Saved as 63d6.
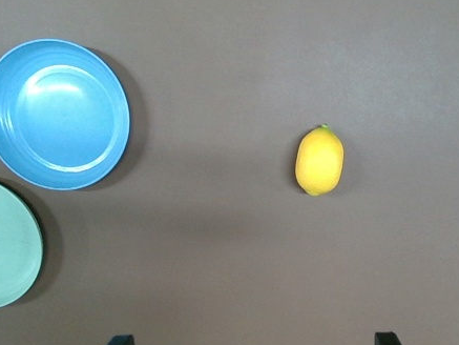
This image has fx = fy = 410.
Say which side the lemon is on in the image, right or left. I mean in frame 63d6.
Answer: right
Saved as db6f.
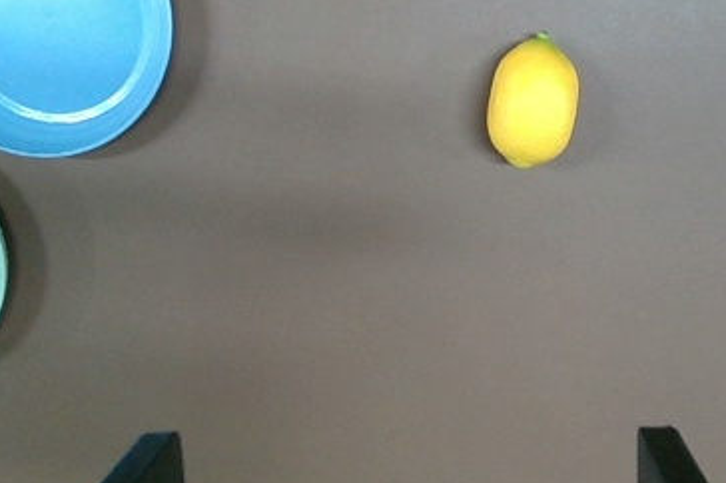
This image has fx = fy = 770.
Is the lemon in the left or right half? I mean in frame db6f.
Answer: right
